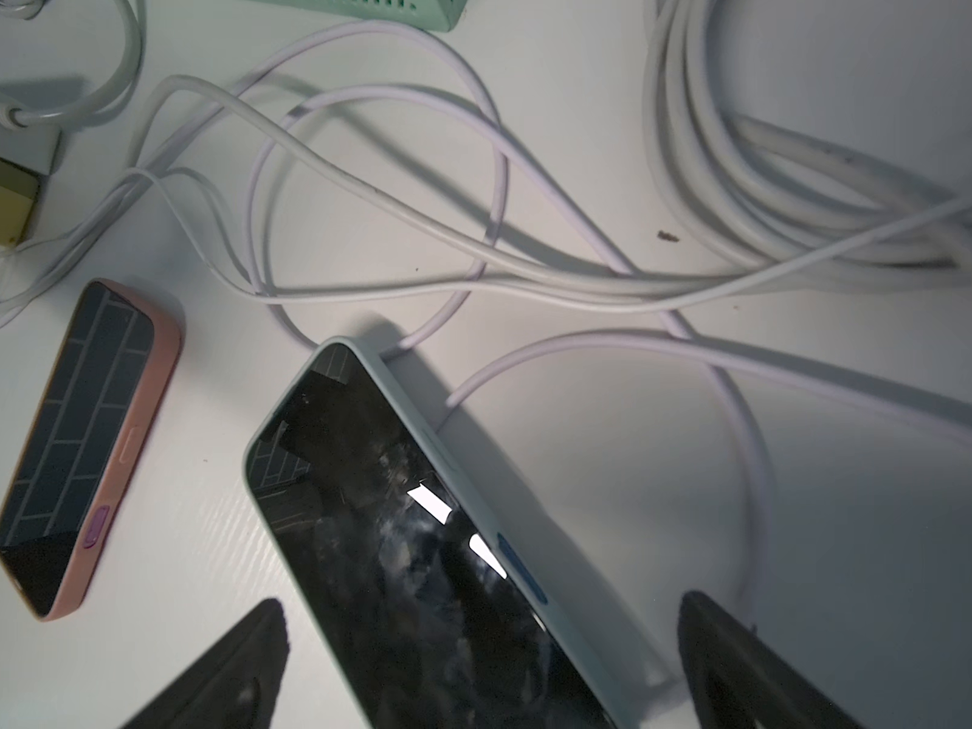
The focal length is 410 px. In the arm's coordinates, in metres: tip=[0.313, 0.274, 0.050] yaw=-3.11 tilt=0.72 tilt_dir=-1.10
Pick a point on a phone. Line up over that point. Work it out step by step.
Phone: pixel (419, 537)
Going straight down, the gripper lands at: (501, 583)
Offset right in the picture: about -0.027 m
Offset up in the picture: about 0.010 m
Picture right, in the arm's axes = (cos(yaw), sin(yaw)) = (cos(-3.11), sin(-3.11)) = (-1.000, -0.032)
Picture up, in the arm's axes = (-sin(yaw), cos(yaw)) = (0.032, -1.000)
Move = offset right * picture right + offset up * picture up = -0.027 * (-1.000, -0.032) + 0.010 * (0.032, -1.000) = (0.027, -0.009) m
Goal = tip + move = (0.313, 0.274) + (0.027, -0.009) = (0.340, 0.265) m
Length of the move = sqrt(0.027^2 + (-0.009)^2) = 0.028 m
Lined up to begin with (within 0.02 m)? 0.028 >= 0.02, so no
